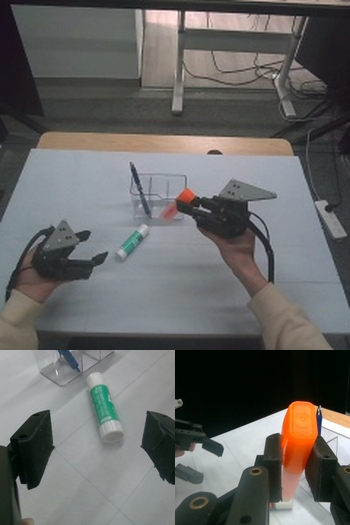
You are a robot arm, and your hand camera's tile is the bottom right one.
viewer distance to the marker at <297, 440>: 8.1 centimeters
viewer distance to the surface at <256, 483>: 6.2 centimeters
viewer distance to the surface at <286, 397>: 133.7 centimeters
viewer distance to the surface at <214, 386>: 105.7 centimeters
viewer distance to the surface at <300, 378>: 131.6 centimeters
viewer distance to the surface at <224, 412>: 114.9 centimeters
